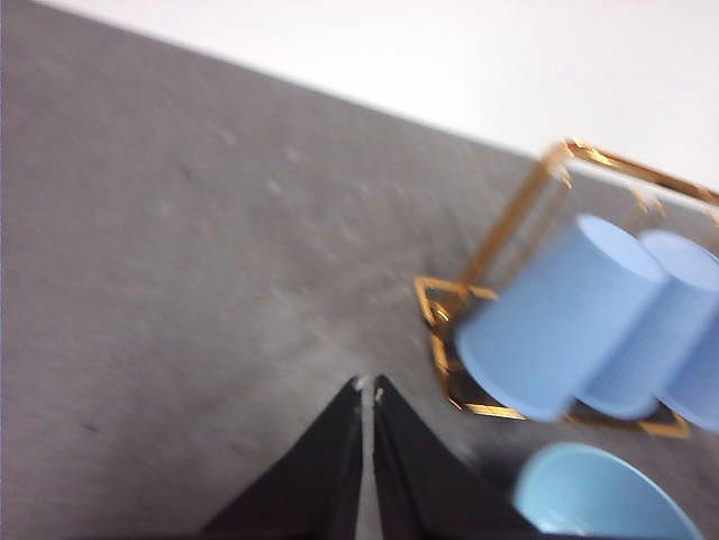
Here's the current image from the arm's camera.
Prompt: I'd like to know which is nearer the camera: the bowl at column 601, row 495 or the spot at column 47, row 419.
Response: the spot at column 47, row 419

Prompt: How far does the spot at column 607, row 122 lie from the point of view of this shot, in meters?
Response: 0.750 m

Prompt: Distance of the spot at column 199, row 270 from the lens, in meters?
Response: 0.362 m

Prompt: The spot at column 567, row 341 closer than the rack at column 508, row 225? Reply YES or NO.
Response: YES

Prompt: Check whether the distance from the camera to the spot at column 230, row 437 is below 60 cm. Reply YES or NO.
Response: YES

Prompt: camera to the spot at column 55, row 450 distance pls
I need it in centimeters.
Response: 24.3 cm

